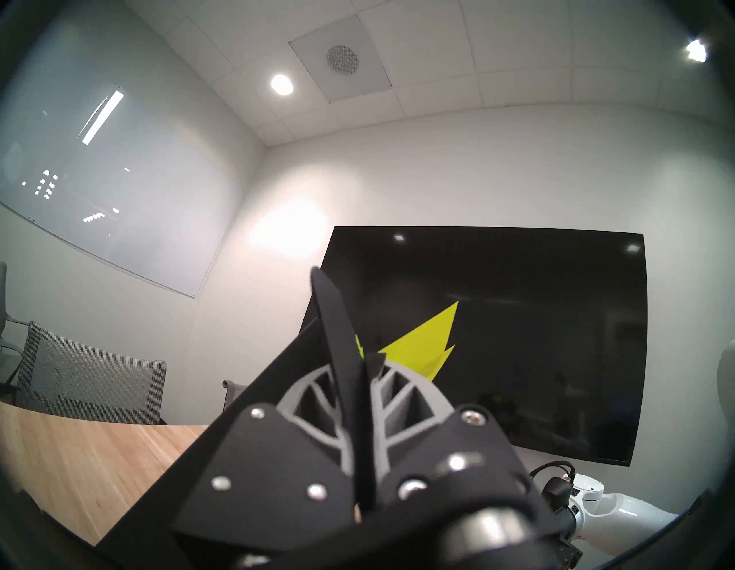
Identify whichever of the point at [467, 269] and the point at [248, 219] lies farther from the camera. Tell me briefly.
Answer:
The point at [248, 219], I'd say.
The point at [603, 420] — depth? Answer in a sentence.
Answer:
That's 2.9 feet.
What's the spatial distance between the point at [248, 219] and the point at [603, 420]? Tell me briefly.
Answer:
approx 9.3 feet
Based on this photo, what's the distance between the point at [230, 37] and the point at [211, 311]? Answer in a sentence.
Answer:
I'd say 7.3 feet.
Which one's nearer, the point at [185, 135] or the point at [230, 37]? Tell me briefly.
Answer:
The point at [230, 37].
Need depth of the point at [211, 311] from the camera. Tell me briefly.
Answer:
Estimated at 7.7 feet.
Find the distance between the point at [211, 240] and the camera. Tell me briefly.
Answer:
8.4 feet from the camera.
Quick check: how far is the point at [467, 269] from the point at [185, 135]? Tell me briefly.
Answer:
Estimated: 8.4 feet.
